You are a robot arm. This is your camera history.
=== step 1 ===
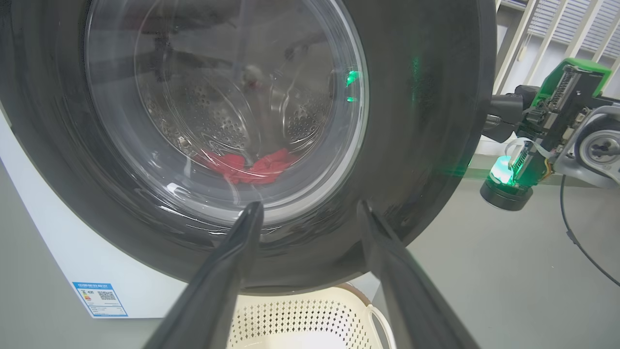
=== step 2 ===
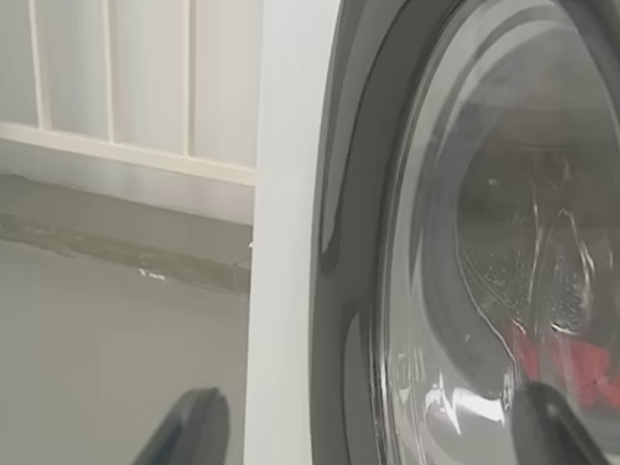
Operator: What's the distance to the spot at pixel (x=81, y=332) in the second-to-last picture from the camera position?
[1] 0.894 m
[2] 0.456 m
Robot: 2
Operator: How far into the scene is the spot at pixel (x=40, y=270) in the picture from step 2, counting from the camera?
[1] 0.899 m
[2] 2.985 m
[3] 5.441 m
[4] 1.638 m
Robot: 4
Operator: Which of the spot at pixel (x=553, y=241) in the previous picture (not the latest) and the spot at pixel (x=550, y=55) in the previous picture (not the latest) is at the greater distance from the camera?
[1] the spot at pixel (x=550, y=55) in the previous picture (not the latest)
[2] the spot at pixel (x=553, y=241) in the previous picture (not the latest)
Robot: 1
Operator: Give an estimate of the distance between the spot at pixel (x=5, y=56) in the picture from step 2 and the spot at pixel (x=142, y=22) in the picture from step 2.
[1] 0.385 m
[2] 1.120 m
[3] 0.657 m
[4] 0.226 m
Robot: 1
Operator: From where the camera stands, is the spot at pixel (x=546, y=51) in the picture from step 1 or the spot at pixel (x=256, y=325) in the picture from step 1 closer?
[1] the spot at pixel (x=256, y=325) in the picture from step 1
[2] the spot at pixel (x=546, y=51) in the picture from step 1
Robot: 1
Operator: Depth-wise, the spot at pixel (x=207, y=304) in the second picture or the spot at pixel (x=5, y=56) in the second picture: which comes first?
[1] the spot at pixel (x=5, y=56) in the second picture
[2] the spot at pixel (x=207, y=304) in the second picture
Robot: 2
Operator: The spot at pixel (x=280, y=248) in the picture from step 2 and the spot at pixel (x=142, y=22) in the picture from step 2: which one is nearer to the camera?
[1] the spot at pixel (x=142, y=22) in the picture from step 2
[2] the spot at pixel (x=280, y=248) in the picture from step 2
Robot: 2
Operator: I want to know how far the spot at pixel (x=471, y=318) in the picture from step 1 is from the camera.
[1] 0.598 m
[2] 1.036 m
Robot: 1
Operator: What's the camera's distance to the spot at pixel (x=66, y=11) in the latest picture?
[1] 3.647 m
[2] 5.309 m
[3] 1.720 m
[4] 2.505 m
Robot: 3
